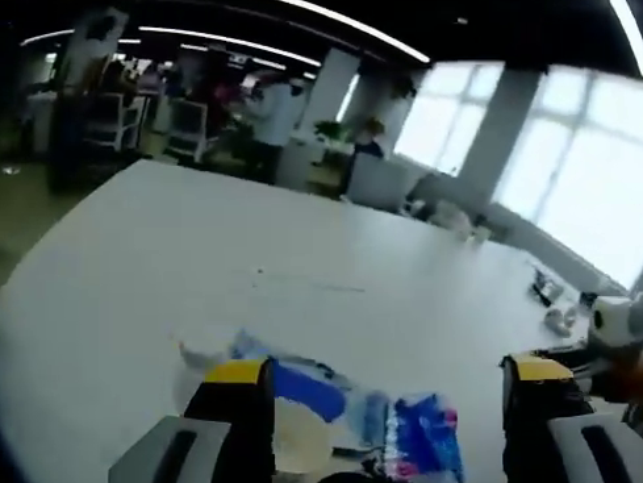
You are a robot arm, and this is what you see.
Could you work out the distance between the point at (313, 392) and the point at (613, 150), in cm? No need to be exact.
270 cm
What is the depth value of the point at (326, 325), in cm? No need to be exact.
45 cm
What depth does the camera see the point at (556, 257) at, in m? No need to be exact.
1.75 m
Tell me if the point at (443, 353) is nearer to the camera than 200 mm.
no
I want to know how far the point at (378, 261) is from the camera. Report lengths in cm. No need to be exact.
74 cm
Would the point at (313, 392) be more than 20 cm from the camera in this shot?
yes
